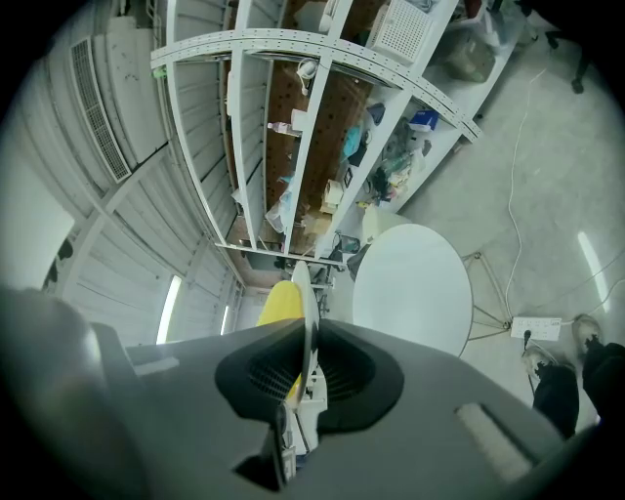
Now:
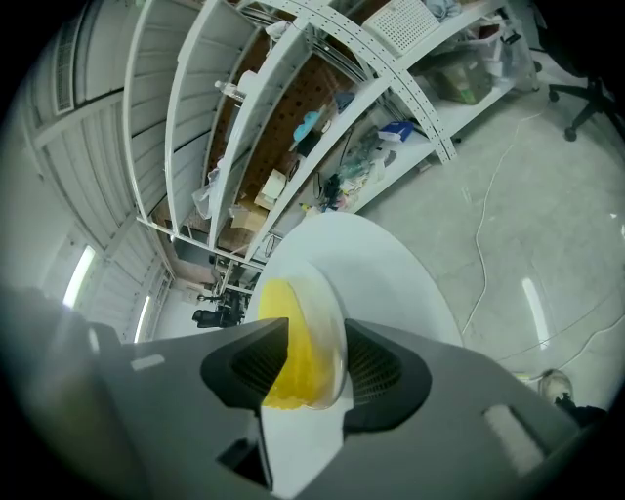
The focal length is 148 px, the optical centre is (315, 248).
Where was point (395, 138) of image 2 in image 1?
[426, 129]
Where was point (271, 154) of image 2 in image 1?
[319, 165]
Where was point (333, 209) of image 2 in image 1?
[386, 201]
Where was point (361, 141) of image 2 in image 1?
[396, 134]
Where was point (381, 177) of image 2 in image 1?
[423, 165]
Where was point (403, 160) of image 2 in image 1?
[438, 147]
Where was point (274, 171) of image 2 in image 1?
[330, 181]
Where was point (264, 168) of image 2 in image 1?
[314, 178]
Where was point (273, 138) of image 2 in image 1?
[318, 151]
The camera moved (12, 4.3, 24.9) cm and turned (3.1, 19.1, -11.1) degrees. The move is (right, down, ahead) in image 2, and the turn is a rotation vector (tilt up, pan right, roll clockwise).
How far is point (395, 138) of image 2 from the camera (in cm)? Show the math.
Same point in image 1: (426, 129)
Lens distortion: too large to triangulate
Depth ≈ 72.0 cm
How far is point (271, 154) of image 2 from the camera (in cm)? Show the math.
Same point in image 1: (319, 165)
Lens distortion: too large to triangulate
Depth ≈ 119.9 cm
